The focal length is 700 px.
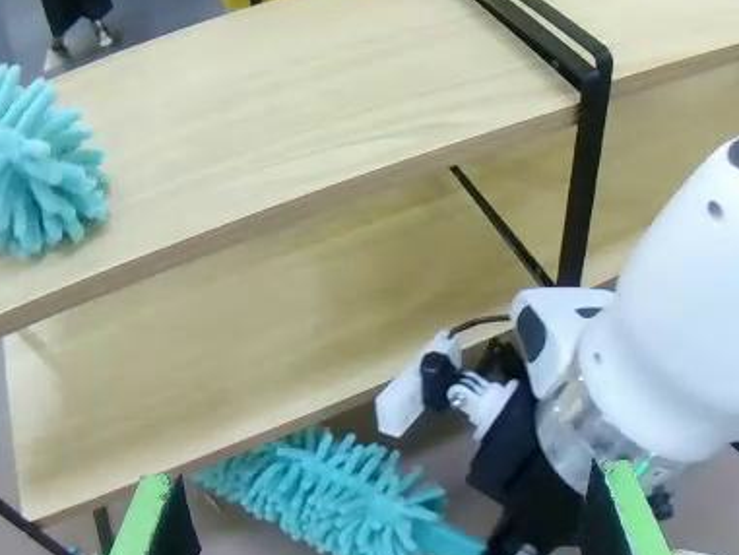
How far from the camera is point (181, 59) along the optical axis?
1.369ft

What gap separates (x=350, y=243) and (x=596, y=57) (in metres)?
0.263

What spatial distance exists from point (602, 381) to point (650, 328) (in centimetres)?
4.0

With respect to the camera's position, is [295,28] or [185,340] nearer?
[295,28]

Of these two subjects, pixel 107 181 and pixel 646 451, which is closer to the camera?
pixel 646 451

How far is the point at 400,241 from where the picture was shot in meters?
0.545

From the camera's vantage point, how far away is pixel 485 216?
0.555 metres

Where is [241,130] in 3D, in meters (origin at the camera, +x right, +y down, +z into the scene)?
(-0.067, -0.077, 0.362)

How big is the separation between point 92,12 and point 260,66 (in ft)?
9.692

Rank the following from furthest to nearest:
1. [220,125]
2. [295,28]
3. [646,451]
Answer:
[295,28]
[220,125]
[646,451]

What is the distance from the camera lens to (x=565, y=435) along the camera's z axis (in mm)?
308

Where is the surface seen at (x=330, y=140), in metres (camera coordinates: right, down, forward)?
(-0.019, -0.069, 0.348)

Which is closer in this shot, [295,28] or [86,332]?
[295,28]

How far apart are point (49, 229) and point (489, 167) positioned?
383 millimetres

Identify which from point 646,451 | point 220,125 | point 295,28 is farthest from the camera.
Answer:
point 295,28

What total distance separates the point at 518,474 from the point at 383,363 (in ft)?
0.490

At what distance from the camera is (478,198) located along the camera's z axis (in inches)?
22.18

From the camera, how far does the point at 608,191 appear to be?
555 millimetres

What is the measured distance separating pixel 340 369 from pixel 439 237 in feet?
0.452

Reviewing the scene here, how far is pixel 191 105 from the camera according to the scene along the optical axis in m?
0.384

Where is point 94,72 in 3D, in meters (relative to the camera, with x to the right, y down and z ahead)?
(-0.179, -0.134, 0.423)

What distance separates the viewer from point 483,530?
0.548 m

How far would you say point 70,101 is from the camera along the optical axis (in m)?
0.404
